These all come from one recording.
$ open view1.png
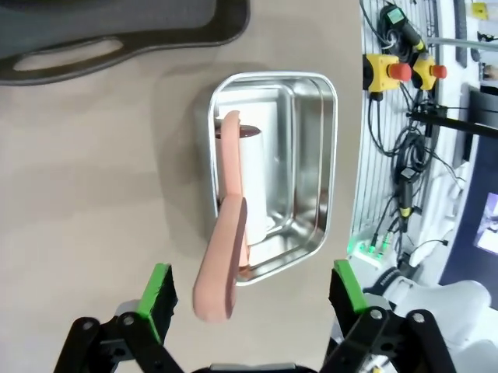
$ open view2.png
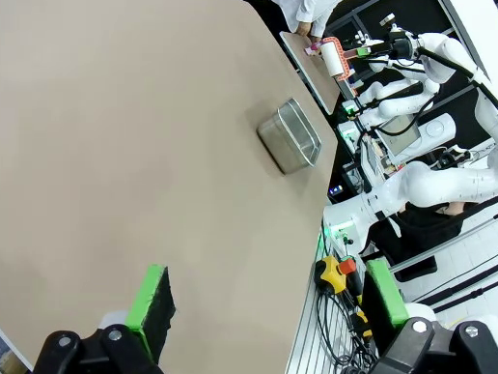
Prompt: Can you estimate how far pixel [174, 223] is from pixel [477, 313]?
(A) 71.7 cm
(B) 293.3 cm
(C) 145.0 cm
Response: (B)

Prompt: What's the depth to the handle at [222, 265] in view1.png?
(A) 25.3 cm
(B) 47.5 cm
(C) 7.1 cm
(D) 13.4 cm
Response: (D)

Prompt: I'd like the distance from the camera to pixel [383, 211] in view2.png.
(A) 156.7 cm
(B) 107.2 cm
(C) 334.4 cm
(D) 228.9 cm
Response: (B)

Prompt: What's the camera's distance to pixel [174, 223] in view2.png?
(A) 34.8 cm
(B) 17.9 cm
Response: (A)

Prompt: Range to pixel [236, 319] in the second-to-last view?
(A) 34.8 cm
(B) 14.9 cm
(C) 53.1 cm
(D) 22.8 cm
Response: (A)

